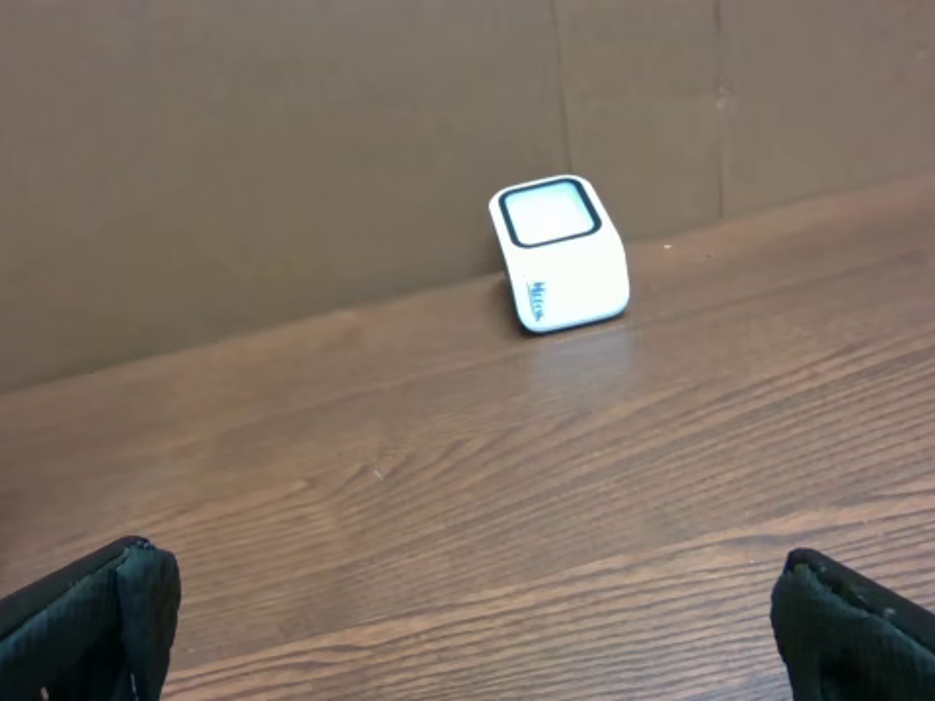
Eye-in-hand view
Which direction, right or left, do you sweep the white scanner to get it closer to the gripper, as the camera sees it?
Answer:
Left.
Swiping the white scanner toward the gripper: left or right, from the camera's view?
Answer:
Left.
